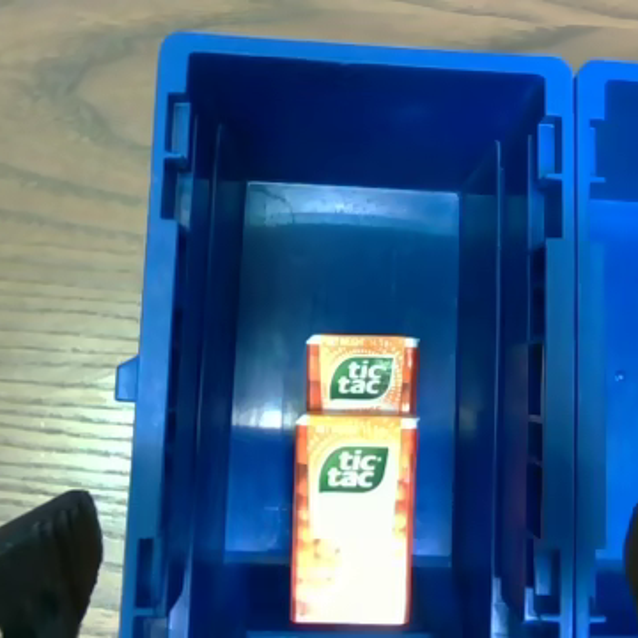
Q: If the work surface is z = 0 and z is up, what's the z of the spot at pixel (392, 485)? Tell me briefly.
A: It's 5.1 centimeters up.
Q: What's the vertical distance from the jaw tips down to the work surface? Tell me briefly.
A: The tips are 11.0 centimeters up.
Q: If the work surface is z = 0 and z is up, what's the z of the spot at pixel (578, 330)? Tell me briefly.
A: Its height is 8.5 centimeters.
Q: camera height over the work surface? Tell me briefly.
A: It's 21.0 centimeters up.
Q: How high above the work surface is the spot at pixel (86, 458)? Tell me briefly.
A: It's 0.0 centimeters up.
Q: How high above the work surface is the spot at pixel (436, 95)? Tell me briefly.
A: Its height is 7.4 centimeters.
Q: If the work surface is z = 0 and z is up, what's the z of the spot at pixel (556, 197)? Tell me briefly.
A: Its height is 8.2 centimeters.
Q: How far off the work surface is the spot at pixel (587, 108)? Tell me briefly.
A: It's 8.6 centimeters up.
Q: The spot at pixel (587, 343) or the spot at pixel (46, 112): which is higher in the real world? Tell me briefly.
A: It's the spot at pixel (587, 343).
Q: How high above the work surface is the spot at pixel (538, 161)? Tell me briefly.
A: Its height is 8.2 centimeters.
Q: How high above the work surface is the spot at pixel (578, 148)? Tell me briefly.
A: It's 8.6 centimeters up.
